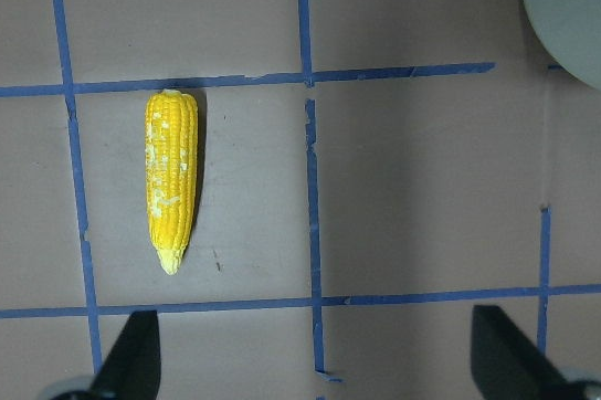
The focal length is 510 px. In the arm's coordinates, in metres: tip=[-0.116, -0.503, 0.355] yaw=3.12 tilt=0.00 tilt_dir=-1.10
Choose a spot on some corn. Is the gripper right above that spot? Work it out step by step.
Corn: at (171, 109)
Going straight down, the gripper lands at: (286, 154)
Offset right in the picture: about -0.105 m
Offset up in the picture: about 0.050 m
Picture right, in the arm's axes = (cos(yaw), sin(yaw)) = (cos(3.12), sin(3.12)) = (-1.000, 0.022)
Picture up, in the arm's axes = (-sin(yaw), cos(yaw)) = (-0.022, -1.000)
Move = offset right * picture right + offset up * picture up = -0.105 * (-1.000, 0.022) + 0.050 * (-0.022, -1.000) = (0.104, -0.052) m
New position = tip + move = (-0.116, -0.503) + (0.104, -0.052) = (-0.012, -0.555) m
Distance to move = sqrt(0.104^2 + (-0.052)^2) = 0.116 m
Lined up (within 0.02 m)? 0.116 >= 0.02, so no
